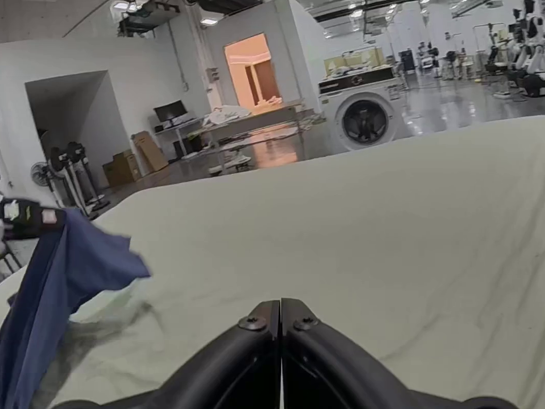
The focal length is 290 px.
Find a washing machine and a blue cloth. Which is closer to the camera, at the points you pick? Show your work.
Washing machine: pixel (363, 104), depth ≈ 216.8 cm
Blue cloth: pixel (78, 261), depth ≈ 38.8 cm
Compare the depths: 38.8 < 216.8
Closer to the camera: blue cloth
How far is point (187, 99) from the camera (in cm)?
695.0
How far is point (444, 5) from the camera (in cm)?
698.3
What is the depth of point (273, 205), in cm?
81.3
